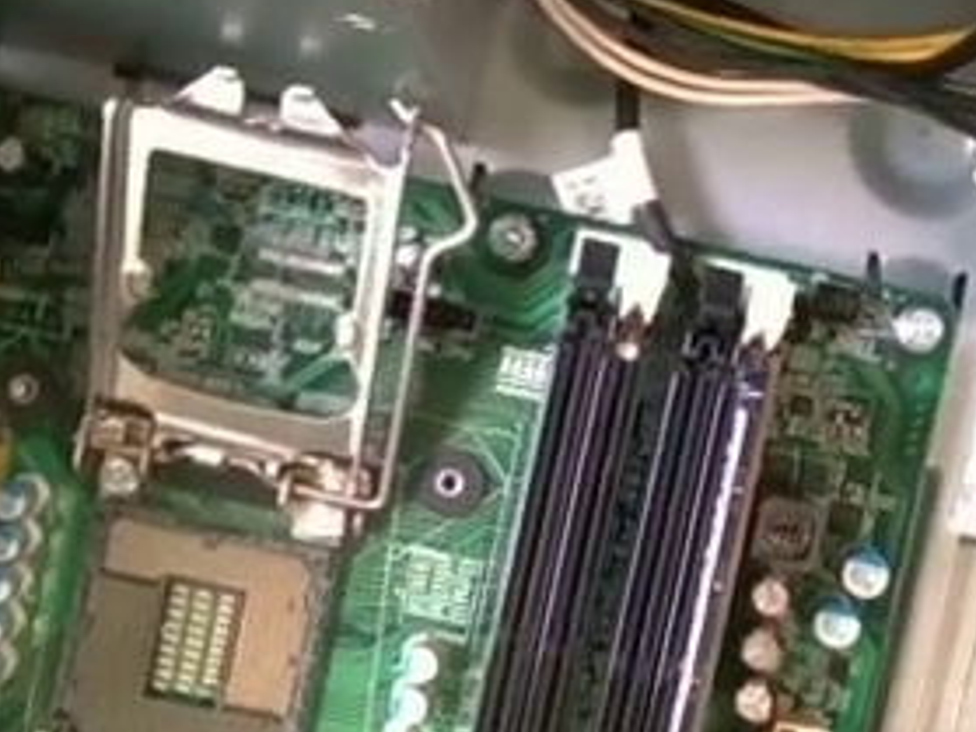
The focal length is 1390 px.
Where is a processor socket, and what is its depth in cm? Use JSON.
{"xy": [204, 628], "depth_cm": 23.9}
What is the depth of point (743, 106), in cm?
24.5
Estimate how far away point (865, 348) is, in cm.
24.0
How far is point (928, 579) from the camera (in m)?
0.25
